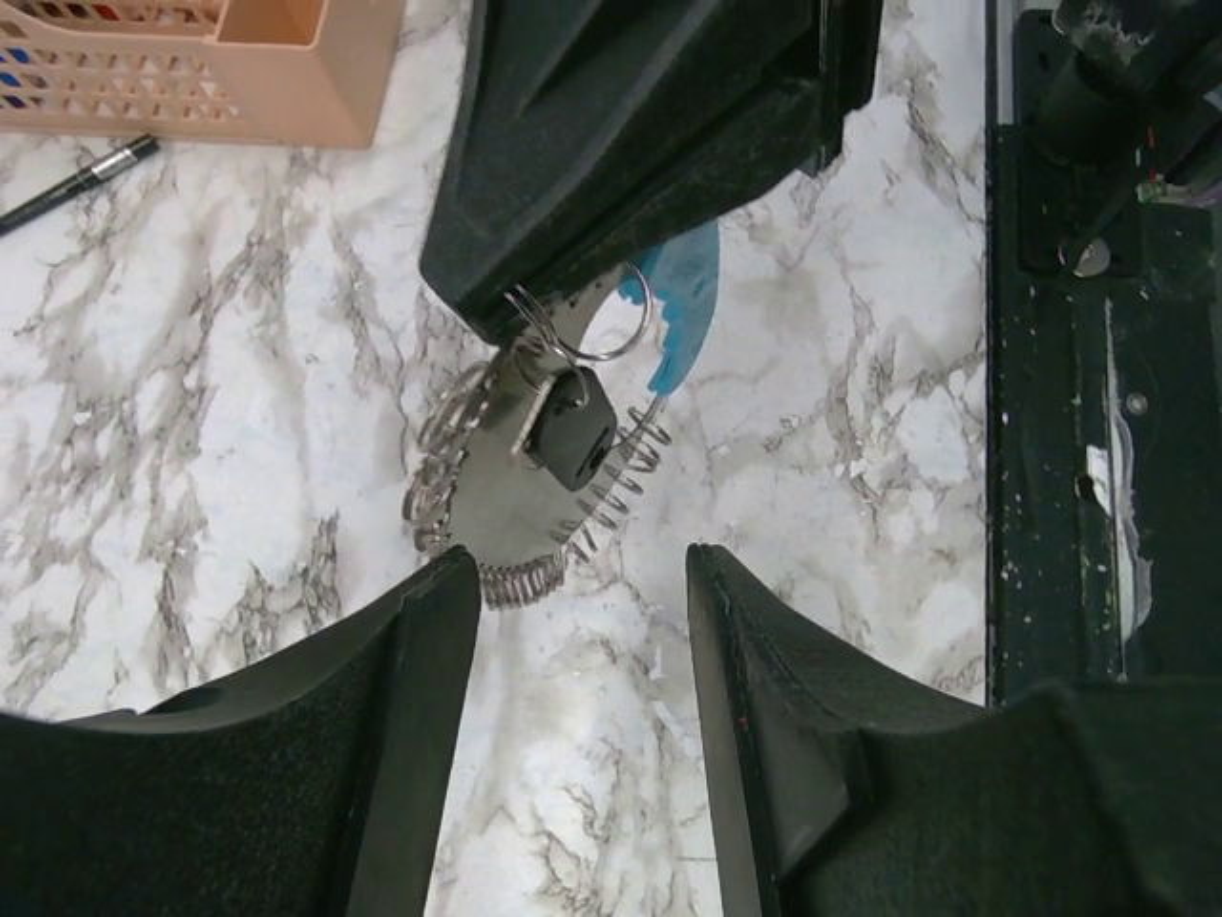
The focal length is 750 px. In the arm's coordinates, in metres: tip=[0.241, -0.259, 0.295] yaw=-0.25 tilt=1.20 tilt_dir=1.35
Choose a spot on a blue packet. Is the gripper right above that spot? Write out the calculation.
Blue packet: pixel (680, 268)
Where the gripper would land: (639, 664)
Error right in the image: about 0.021 m
Error up in the image: about 0.070 m
Image right, in the arm's axes = (cos(yaw), sin(yaw)) = (cos(-0.25), sin(-0.25)) = (0.969, -0.247)
Image up, in the arm's axes = (-sin(yaw), cos(yaw)) = (0.247, 0.969)
Move = error right * image right + error up * image up = 0.021 * (0.969, -0.247) + 0.070 * (0.247, 0.969) = (0.038, 0.063) m
Goal = tip + move = (0.241, -0.259) + (0.038, 0.063) = (0.279, -0.196) m
Length of the move = sqrt(0.038^2 + 0.063^2) = 0.074 m
Lined up (within 0.02 m)? 0.074 >= 0.02, so no
